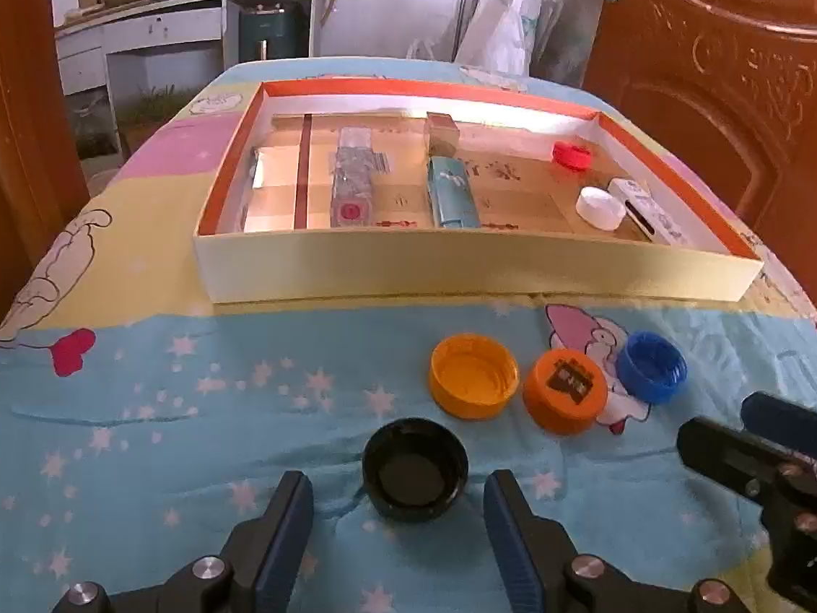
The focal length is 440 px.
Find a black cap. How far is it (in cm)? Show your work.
Location: (416, 471)
Endpoints: (361, 471), (468, 471)
Size in pixels = 468 - 361 = 107 px
Physical size: about 3.0 cm
Depth = focal length * physical size / size in pixels = 440 * 3.0 / 107 = 12.3 cm
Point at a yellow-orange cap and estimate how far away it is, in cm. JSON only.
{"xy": [472, 375], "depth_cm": 15.2}
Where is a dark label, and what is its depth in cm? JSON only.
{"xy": [567, 385], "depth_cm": 14.5}
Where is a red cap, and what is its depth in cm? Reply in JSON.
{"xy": [572, 156], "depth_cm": 27.4}
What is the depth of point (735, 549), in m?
0.12
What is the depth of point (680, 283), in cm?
19.8
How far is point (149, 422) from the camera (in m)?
0.13
